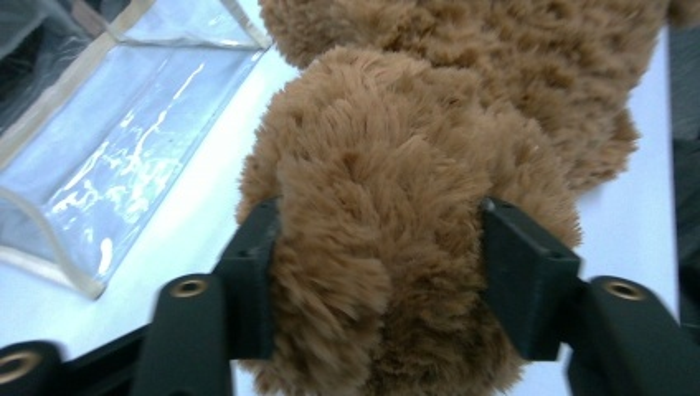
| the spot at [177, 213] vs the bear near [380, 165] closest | The bear near [380, 165]. |
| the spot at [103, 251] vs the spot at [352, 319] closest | The spot at [352, 319]. |
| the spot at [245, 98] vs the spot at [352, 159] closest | The spot at [352, 159]. |
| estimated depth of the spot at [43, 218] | 29 centimeters. |
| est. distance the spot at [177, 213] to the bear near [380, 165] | 21 centimeters. |
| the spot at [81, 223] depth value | 27 centimeters. |
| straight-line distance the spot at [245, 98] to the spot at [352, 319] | 26 centimeters. |
